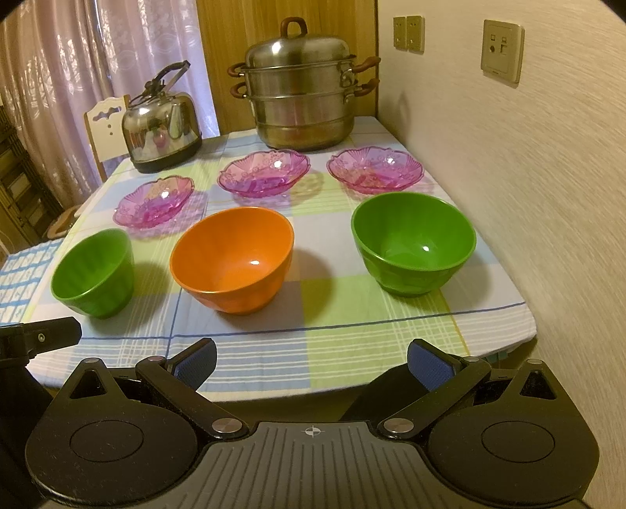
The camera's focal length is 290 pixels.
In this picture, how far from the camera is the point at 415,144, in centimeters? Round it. 63cm.
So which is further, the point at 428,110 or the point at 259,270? The point at 428,110.
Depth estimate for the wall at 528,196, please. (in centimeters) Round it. 30cm.
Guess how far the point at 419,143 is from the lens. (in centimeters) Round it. 61cm.
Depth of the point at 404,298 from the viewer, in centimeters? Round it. 35cm.
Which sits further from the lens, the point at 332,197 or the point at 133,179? The point at 133,179.
